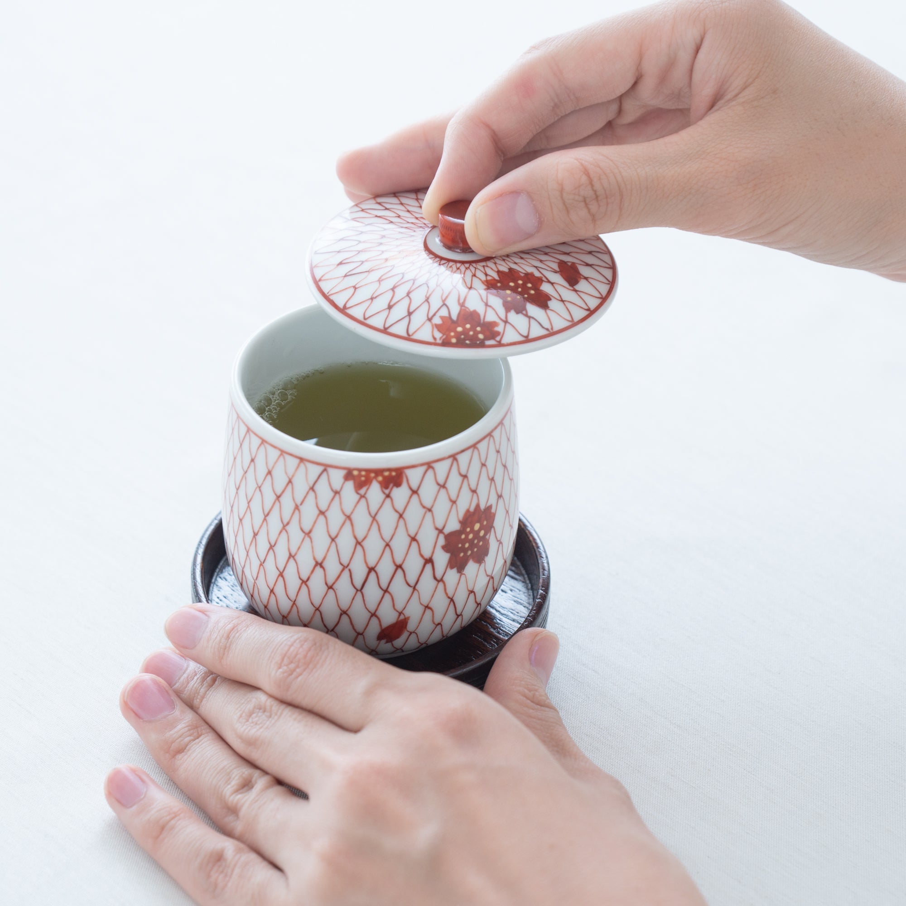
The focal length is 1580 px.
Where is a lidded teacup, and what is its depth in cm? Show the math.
Position in the image: (407, 500)
Endpoints: (317, 627), (465, 206)
Span in the image = √((465 - 317)² + (627 - 206)²) = 446 px
True span ≈ 11.9 cm
Depth = focal length · true span / span in the image = 1580 · 11.9 / 446 = 42.2 cm
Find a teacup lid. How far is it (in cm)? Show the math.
Position in the image: (452, 283)
Endpoints: (308, 262), (607, 305)
Span in the image = √((607 - 308)² + (305 - 262)²) = 302 px
True span ≈ 7.9 cm
Depth = focal length · true span / span in the image = 1580 · 7.9 / 302 = 41.3 cm
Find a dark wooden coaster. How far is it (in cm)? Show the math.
Position in the image: (431, 657)
Endpoints: (192, 579), (545, 619)
Span in the image = √((545 - 192)² + (619 - 579)²) = 355 px
True span ≈ 10.7 cm
Depth = focal length · true span / span in the image = 1580 · 10.7 / 355 = 47.6 cm
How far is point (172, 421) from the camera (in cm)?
56.8
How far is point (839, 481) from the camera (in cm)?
54.6
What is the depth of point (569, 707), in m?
0.464
